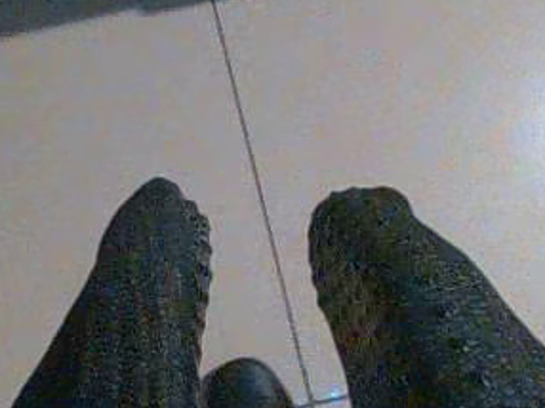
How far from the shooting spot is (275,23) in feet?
2.287

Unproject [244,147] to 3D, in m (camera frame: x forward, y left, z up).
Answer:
(0.677, 0.025, 0.049)

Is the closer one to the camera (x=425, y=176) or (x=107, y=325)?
(x=107, y=325)

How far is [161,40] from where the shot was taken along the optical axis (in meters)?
0.689

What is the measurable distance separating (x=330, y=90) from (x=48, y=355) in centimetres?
63.4

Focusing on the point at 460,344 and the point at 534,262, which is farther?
the point at 534,262

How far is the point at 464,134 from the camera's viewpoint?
69.2 centimetres

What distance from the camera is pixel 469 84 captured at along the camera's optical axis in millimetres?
701

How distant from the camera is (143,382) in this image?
6.7cm

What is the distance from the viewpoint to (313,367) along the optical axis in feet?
2.131

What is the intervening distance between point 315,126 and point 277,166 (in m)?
0.049

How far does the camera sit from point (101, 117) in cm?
67.6

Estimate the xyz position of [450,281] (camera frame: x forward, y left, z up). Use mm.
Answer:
(77, -17, -7)

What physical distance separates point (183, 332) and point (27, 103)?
64.3 centimetres

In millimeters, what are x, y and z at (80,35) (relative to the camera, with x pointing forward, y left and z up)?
(682, 172, 152)

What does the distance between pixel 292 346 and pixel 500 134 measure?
0.257m

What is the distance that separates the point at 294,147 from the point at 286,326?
0.153m

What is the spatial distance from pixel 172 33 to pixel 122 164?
128mm

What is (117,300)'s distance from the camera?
74 millimetres

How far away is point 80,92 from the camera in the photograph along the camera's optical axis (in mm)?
678
